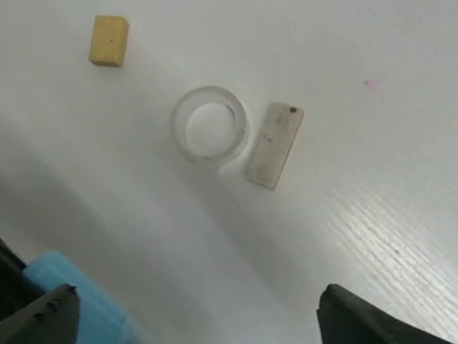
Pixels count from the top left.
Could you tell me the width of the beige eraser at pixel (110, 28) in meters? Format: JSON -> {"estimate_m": 0.024}
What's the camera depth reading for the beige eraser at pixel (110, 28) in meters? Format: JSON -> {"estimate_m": 0.317}
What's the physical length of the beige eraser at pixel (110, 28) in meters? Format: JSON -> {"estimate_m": 0.034}
